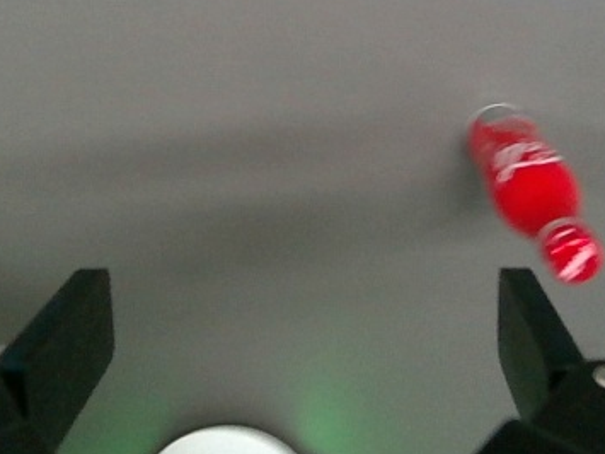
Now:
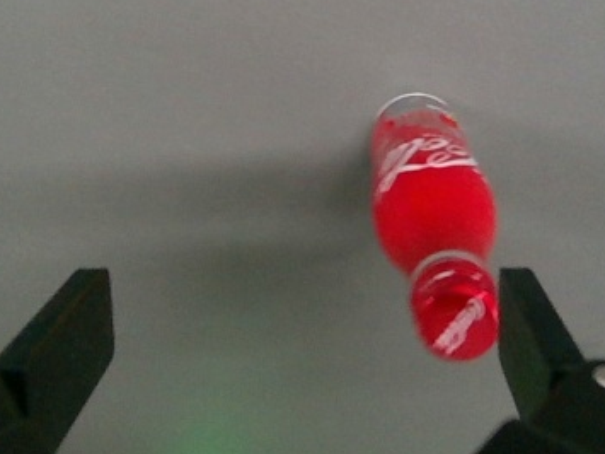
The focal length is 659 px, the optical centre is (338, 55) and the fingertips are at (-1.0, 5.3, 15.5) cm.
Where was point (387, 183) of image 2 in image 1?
[506, 175]
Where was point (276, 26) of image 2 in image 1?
[397, 58]
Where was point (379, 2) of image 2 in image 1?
[473, 39]
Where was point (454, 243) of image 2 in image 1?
[560, 214]
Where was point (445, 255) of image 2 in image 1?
[560, 222]
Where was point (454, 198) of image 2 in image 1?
[555, 184]
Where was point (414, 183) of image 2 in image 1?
[527, 175]
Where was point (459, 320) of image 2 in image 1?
[575, 259]
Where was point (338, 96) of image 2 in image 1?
[441, 107]
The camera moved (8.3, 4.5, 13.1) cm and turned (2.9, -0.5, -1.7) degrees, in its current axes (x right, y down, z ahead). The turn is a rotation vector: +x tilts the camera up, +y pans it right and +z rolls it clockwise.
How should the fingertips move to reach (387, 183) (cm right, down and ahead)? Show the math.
Match in image 1: (506, 175)
Lens distortion: small
Corrected for the turn = (506, 175) rotated by (-2.9, 0.5, 1.7) degrees = (510, 215)
Parallax in x = 510 - 387 = 123 px
Pixels from centre = 510 - 338 = 172 px
Depth = (focal length * move right - pixels from centre * move ahead) / parallax = (659 * 8.3 - 172 * 13.1) / 123 = (5469.7 - 2253.2) / 123 = 3216.5 / 123 = 26.2 cm
Right of the camera = (x - centre x) * depth / focal length = (387 - 338) * 26.2 / 659 = 1.9 cm
Down from the camera = (y - centre y) * depth / focal length = (183 - 55) * 26.2 / 659 = 5.1 cm
Offset = (right, down, depth) - fingertips = (1.9, 5.1, 26.2) - (-1.0, 5.3, 15.5) = (2.9, -0.2, 10.7) cm
Between the fingers? no
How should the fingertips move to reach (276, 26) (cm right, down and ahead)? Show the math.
Match in image 1: (397, 58)
Lens distortion: small
Corrected for the turn = (397, 58) rotated by (-2.9, 0.5, 1.7) degrees = (402, 93)
Parallax in x = 402 - 276 = 126 px
Pixels from centre = 402 - 338 = 64 px
Depth = (focal length * move right - pixels from centre * move ahead) / parallax = (659 * 8.3 - 64 * 13.1) / 126 = (5469.7 - 838.4) / 126 = 4631.3 / 126 = 36.8 cm
Right of the camera = (x - centre x) * depth / focal length = (276 - 338) * 36.8 / 659 = -3.5 cm
Down from the camera = (y - centre y) * depth / focal length = (26 - 55) * 36.8 / 659 = -1.6 cm
Offset = (right, down, depth) - fingertips = (-3.5, -1.6, 36.8) - (-1.0, 5.3, 15.5) = (-2.5, -6.9, 21.3) cm
Between the fingers? no
